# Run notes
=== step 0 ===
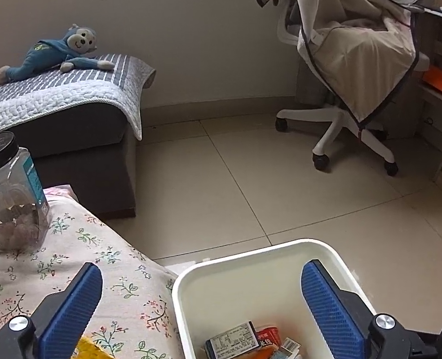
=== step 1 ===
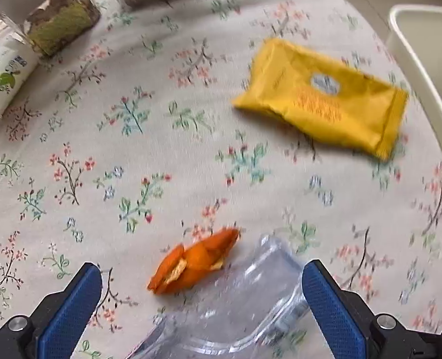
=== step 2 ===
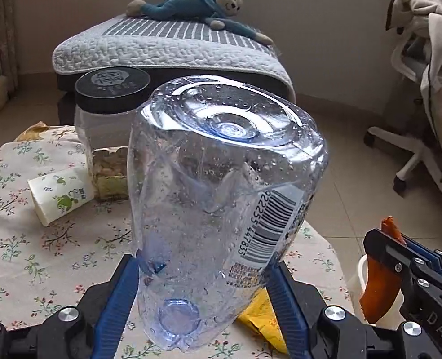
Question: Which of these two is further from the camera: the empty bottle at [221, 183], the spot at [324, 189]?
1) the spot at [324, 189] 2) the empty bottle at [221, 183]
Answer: 1

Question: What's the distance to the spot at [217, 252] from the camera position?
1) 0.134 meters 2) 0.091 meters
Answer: 2

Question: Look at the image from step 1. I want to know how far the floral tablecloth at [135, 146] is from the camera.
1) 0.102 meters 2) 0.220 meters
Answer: 2

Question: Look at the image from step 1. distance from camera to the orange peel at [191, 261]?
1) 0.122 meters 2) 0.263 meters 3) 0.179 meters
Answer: 3

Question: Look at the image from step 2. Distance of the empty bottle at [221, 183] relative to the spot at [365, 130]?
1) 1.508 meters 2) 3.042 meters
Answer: 1

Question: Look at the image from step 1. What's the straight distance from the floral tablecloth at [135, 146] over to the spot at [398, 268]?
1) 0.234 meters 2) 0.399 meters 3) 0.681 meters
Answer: 1

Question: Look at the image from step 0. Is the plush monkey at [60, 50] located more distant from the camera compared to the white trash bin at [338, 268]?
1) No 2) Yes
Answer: 2

